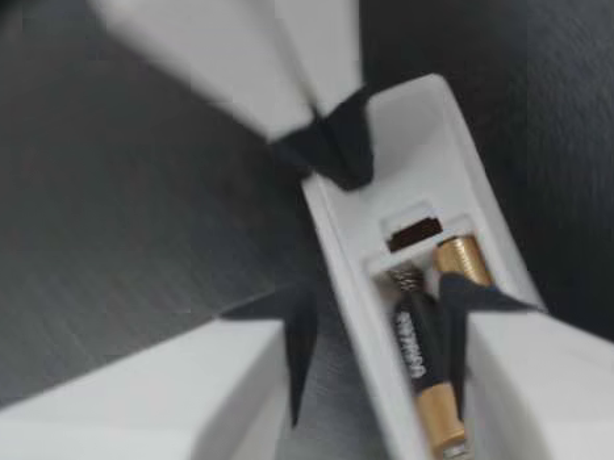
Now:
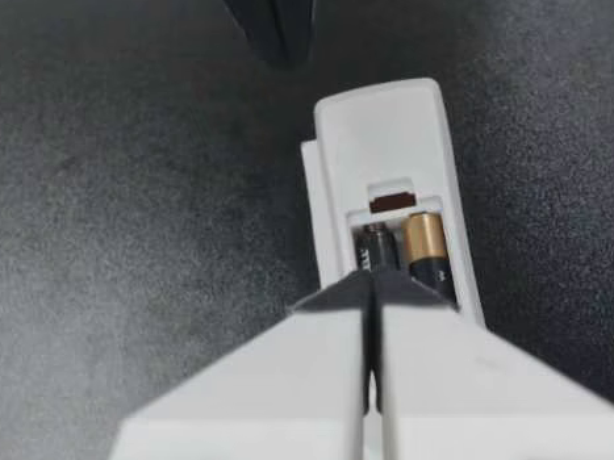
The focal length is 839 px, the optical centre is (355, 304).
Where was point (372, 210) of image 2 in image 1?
[391, 250]
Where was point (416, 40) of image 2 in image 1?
[415, 35]
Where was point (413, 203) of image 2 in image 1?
[438, 229]
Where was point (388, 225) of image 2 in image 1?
[416, 263]
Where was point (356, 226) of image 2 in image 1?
[378, 274]
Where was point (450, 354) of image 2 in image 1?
moved
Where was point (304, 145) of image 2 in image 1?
[307, 186]
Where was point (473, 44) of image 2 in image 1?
[484, 23]
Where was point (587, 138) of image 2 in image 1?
out of view
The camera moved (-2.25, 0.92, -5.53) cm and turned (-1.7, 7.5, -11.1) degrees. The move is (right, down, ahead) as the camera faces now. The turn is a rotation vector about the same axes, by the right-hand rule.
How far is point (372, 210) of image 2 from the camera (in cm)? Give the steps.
Same point in image 1: (391, 250)
Lens distortion: small
With the camera's turn undone = (391, 250) rotated by (1.7, -7.5, 11.1) degrees = (294, 222)
Disparity in x = 294 − 372 = -78 px
Pixels from centre = 294 − 355 = -61 px
Depth = (focal length × move right − pixels from centre × move ahead) / disparity = (839 × (-2.25) − (-61) × (-5.53)) / (-78) = (-1887.75 − 337.33) / (-78) = -2225.08 / (-78) = 28.5 cm
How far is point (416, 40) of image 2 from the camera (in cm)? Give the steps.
Same point in image 1: (415, 35)
Lens distortion: small
With the camera's turn undone = (415, 35) rotated by (1.7, -7.5, 11.1) degrees = (359, 15)
Disparity in x = 359 − 416 = -57 px
Pixels from centre = 359 − 355 = 4 px
Depth = (focal length × move right − pixels from centre × move ahead) / disparity = (839 × (-2.25) − 4 × (-5.53)) / (-57) = (-1887.75 − (-22.12)) / (-57) = -1865.63 / (-57) = 32.7 cm
